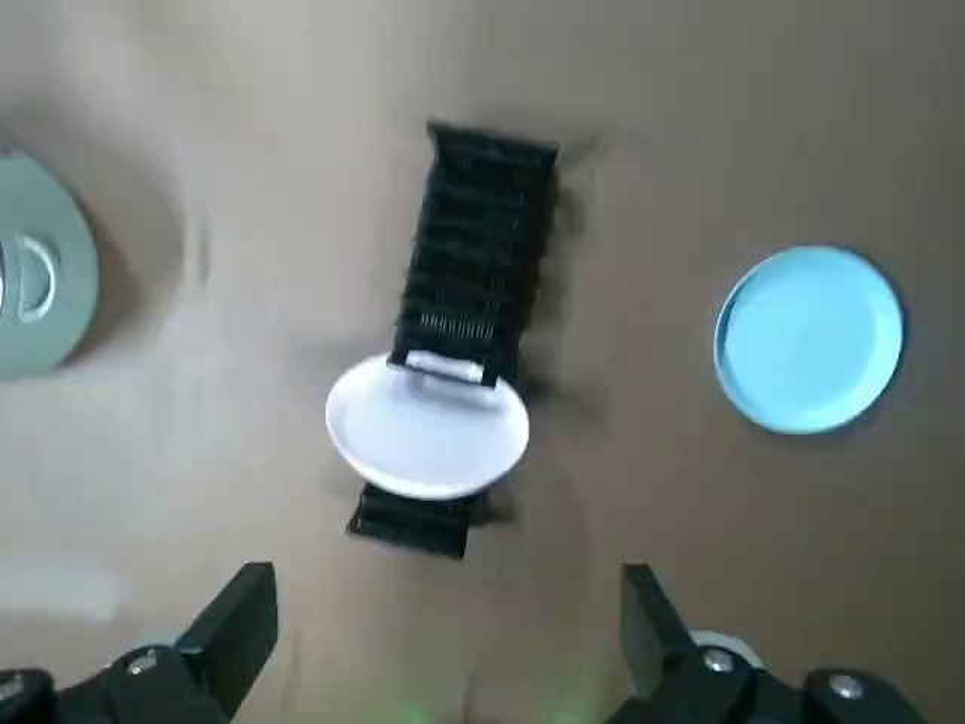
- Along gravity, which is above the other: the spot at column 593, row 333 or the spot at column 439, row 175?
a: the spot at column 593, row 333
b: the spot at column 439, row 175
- b
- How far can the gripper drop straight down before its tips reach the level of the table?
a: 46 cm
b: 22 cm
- a
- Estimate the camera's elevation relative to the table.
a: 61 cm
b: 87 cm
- a
